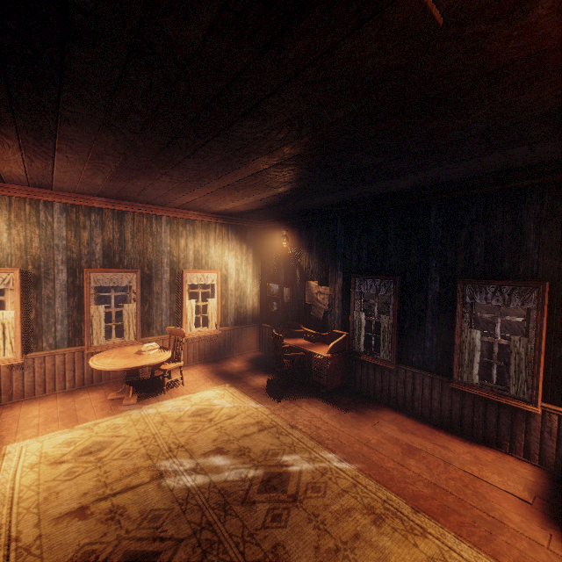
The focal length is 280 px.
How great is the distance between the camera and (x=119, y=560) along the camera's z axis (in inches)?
94.7

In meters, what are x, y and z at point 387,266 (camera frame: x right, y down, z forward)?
(2.05, -0.28, 5.39)

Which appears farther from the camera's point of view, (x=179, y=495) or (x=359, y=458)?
(x=359, y=458)

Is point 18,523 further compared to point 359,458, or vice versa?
point 359,458

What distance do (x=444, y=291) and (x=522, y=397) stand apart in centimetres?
172

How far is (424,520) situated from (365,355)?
3.00 metres

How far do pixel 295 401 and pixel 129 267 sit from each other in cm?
461

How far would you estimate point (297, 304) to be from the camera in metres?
7.36

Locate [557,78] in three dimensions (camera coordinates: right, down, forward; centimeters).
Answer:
(194, -142, 197)

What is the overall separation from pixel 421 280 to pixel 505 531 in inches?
129

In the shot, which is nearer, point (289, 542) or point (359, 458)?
point (289, 542)

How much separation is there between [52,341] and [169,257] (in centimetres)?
281

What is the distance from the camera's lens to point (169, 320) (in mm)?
6914

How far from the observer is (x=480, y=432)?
13.9ft

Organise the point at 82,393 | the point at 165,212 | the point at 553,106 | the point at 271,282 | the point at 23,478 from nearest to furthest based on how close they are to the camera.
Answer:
the point at 553,106 < the point at 23,478 < the point at 82,393 < the point at 165,212 < the point at 271,282

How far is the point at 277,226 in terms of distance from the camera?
7922 mm

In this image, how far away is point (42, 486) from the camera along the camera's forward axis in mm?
3199

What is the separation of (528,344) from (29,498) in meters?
6.27

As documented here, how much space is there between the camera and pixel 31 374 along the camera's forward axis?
17.4 feet

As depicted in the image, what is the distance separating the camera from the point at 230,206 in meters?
6.46

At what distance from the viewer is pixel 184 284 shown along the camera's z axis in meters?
7.03

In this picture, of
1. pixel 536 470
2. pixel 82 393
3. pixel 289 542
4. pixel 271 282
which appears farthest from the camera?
pixel 271 282

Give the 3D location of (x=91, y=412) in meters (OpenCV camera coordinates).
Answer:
(-3.29, 2.28, 4.89)
